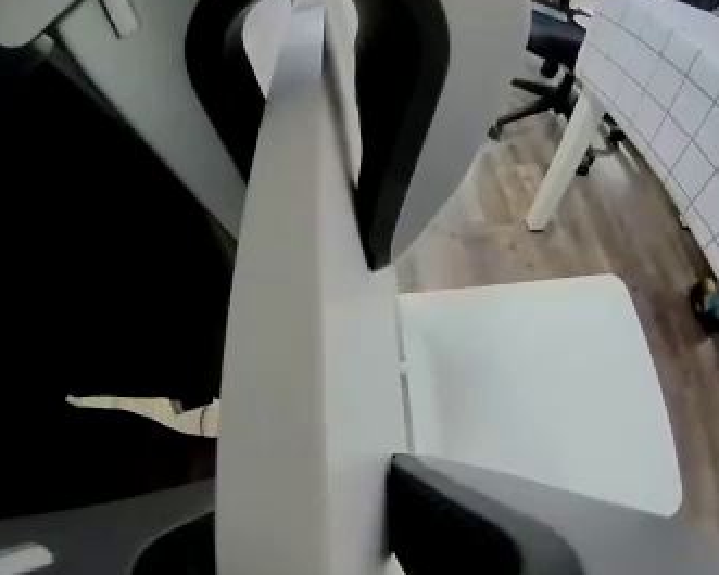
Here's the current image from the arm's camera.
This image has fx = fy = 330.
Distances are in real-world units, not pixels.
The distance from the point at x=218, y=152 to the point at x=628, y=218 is 1.414 m.
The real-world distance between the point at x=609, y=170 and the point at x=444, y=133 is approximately 1.511 m.
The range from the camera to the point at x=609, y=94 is 0.494 m.
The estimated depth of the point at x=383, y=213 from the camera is 0.089 m.
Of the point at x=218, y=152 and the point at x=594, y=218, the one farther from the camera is the point at x=594, y=218.
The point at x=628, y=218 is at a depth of 1.004 m.
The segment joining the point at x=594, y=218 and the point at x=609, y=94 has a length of 0.632 m.
